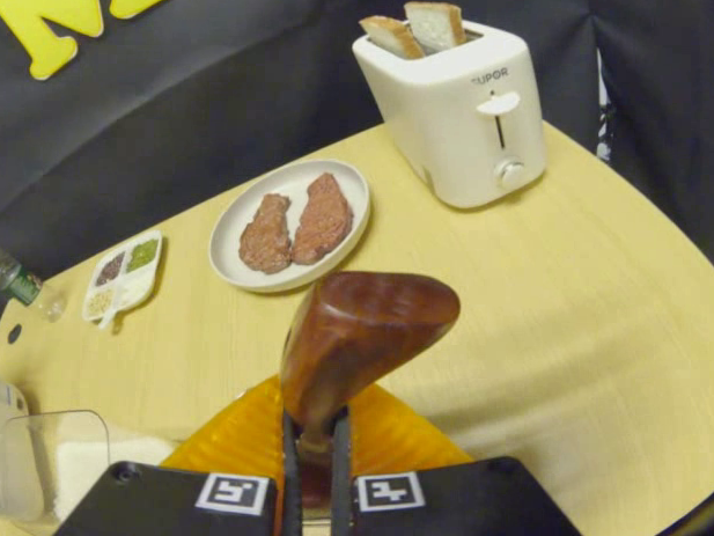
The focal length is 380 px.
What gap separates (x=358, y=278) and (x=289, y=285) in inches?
11.01

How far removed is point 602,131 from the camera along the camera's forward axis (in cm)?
73.0

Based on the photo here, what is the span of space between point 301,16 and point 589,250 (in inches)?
21.75

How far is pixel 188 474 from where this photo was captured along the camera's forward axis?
6.8cm

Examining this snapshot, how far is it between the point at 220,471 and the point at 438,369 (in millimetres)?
210

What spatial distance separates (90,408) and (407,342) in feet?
1.508

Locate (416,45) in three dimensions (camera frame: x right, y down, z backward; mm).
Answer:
(59, -214, -266)

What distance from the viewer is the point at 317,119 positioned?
604 mm

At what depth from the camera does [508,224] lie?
32.8cm

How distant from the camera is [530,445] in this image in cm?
20.3

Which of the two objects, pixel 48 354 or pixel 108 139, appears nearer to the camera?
pixel 48 354

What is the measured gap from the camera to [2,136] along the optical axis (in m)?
0.432

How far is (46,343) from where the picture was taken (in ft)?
1.511

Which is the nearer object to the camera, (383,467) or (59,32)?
(383,467)

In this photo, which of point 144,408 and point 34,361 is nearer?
point 144,408

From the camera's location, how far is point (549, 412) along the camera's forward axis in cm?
21.3

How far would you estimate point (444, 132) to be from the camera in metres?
0.275

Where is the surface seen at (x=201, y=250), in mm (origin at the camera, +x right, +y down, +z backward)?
(-207, -24, -469)

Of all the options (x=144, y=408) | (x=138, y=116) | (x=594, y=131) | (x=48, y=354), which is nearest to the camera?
(x=144, y=408)

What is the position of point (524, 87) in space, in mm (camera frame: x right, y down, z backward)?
(144, -160, -250)

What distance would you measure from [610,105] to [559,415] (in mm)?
856

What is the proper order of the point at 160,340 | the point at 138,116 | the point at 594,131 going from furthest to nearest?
the point at 594,131 → the point at 138,116 → the point at 160,340

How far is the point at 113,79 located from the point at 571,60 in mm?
907
